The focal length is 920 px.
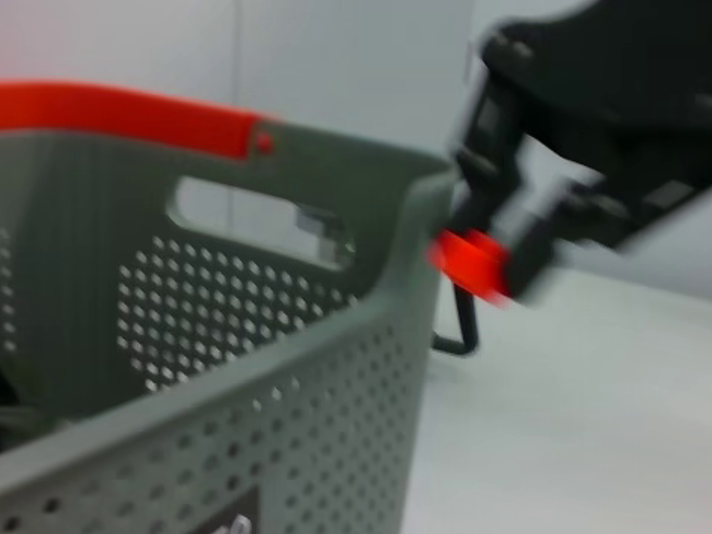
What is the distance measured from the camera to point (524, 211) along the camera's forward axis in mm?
982

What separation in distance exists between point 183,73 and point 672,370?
16.53 inches

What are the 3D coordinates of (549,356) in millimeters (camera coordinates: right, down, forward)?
(148, 69, 705)

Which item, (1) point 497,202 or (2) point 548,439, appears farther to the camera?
(2) point 548,439

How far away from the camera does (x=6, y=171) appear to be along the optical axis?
453 millimetres

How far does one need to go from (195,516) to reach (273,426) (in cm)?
3.6

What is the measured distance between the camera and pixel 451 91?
944 mm

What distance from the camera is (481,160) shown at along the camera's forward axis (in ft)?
1.100

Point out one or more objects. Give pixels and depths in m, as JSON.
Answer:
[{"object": "orange handle clip", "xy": [58, 112], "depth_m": 0.468}]

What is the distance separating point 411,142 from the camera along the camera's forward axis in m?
0.890

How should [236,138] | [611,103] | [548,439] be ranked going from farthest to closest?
1. [548,439]
2. [236,138]
3. [611,103]

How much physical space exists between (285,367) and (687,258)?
0.759m

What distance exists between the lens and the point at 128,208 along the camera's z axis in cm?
47.7

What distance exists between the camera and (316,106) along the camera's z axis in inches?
28.59

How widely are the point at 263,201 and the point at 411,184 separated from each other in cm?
31.4

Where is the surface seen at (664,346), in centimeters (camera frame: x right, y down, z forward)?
(25.0, 6.4, 75.2)

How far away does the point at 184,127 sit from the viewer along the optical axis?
0.459m

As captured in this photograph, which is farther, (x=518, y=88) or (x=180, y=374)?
(x=180, y=374)
